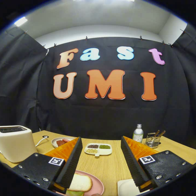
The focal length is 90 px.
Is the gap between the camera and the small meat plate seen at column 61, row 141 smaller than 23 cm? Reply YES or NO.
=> NO
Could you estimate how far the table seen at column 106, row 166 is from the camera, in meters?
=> 0.268 m
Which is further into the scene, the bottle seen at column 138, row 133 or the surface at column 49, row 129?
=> The surface at column 49, row 129
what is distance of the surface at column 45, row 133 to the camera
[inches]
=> 24.1 in
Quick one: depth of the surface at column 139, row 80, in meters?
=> 0.788 m
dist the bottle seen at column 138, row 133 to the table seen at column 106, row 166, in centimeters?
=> 25.6 cm
